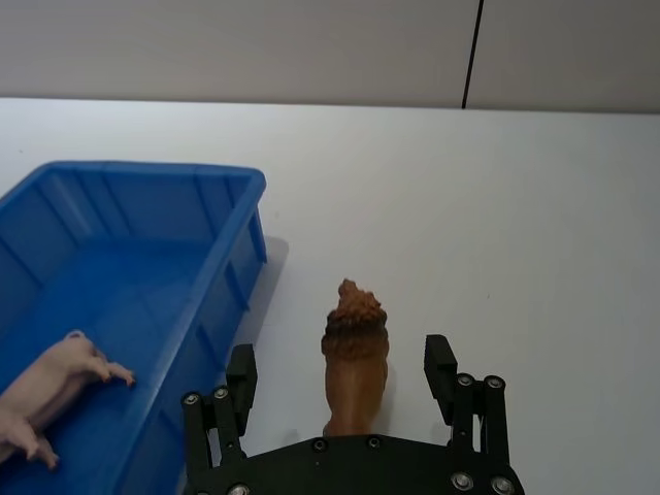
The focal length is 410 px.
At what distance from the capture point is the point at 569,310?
0.897 ft

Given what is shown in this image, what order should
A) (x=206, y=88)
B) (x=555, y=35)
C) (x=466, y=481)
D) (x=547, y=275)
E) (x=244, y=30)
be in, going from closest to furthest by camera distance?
(x=466, y=481) < (x=547, y=275) < (x=555, y=35) < (x=244, y=30) < (x=206, y=88)

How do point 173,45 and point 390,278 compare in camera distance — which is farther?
point 173,45

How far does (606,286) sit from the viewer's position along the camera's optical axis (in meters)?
0.286

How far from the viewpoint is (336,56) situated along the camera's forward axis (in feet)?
1.528

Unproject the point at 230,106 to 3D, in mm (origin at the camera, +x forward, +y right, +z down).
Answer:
(509, -122, -178)

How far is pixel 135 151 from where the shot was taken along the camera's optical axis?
17.70 inches

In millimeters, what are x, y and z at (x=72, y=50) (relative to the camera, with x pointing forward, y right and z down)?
(511, -324, -252)

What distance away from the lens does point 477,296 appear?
28.7cm

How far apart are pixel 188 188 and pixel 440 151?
254mm

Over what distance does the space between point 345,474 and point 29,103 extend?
0.657 metres

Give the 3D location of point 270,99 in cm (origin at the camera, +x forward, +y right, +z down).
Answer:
(51.8, -7.3, -19.0)

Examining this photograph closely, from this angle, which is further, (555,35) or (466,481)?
(555,35)

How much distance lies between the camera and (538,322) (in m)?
0.269

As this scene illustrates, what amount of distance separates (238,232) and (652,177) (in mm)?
373

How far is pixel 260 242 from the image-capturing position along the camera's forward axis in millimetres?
299

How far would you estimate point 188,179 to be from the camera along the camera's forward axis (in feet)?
0.947

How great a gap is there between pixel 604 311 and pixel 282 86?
41.6 centimetres

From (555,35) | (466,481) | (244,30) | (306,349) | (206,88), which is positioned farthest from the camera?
(206,88)

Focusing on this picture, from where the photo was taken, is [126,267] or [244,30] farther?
[244,30]

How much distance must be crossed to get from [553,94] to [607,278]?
0.844 ft

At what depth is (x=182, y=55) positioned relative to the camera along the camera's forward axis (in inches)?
19.51

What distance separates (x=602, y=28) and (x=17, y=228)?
54.1cm
